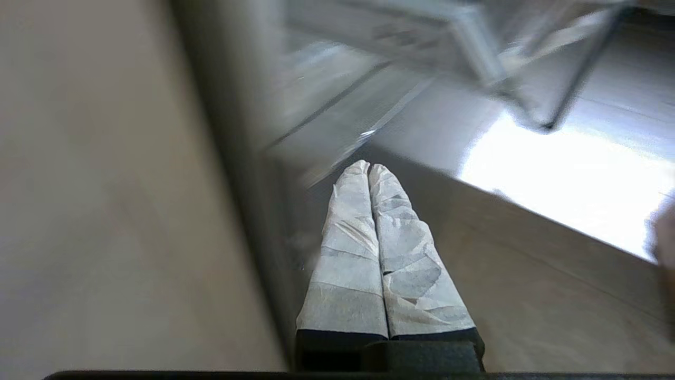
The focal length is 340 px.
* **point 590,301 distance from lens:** 3.5 ft.
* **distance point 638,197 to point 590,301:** 2.0 ft.
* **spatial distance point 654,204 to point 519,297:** 2.5 ft.
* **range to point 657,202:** 4.4 ft.
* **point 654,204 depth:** 4.4 ft.
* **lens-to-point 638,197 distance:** 4.5 ft.
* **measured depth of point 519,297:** 3.5 ft.
